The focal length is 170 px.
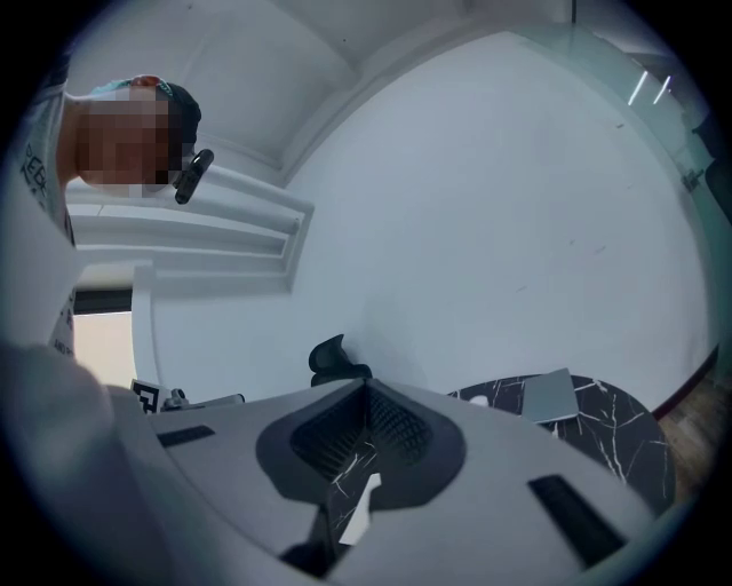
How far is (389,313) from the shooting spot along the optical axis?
84.8 cm

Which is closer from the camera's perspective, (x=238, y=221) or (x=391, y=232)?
(x=391, y=232)

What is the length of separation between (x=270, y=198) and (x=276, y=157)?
1.434 metres

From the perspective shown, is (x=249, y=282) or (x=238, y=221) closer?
(x=238, y=221)

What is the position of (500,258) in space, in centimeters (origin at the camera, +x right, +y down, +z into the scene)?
(52.8, -13.4, 57.8)

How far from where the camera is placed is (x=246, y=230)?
1.082m

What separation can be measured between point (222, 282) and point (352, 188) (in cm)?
103.3

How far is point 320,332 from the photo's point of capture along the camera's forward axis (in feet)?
3.677

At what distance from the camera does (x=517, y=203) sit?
52.1 cm

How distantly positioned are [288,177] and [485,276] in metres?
2.060

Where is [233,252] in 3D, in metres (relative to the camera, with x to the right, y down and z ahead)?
(-0.984, -0.292, 1.073)

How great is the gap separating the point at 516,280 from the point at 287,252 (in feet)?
4.902

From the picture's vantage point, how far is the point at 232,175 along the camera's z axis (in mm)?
664

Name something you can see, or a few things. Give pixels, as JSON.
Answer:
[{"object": "table", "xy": [612, 430]}]

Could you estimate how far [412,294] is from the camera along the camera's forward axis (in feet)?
2.566

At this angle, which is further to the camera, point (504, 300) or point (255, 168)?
point (255, 168)

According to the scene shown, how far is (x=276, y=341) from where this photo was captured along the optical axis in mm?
1068

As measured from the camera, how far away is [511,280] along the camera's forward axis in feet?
1.821
